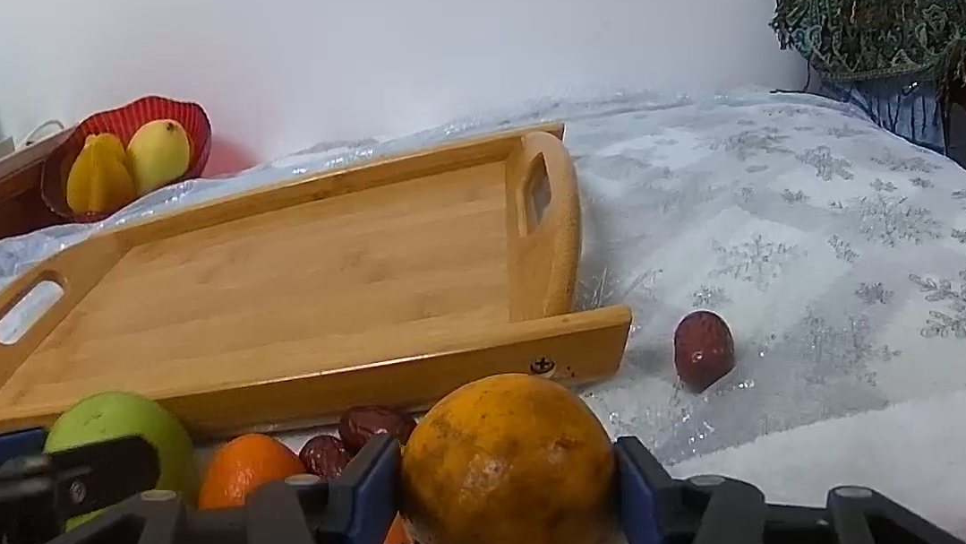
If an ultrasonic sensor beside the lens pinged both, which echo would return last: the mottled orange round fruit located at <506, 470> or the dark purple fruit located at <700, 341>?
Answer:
The dark purple fruit.
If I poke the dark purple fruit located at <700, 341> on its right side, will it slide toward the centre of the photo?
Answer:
Yes.
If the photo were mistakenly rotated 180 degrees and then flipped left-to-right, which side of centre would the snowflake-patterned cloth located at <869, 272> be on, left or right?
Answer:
Right.
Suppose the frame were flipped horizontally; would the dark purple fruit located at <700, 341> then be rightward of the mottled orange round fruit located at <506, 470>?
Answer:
No.
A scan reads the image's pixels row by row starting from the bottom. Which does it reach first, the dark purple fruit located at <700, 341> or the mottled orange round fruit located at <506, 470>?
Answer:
The mottled orange round fruit.
